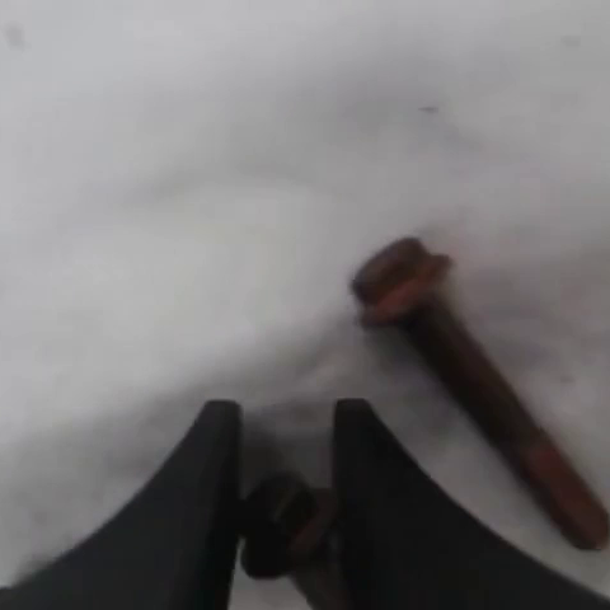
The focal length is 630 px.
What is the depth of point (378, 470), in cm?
8.9
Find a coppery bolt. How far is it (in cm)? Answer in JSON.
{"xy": [289, 517], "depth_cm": 11.1}
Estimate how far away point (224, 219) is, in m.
0.133
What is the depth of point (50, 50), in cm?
13.2
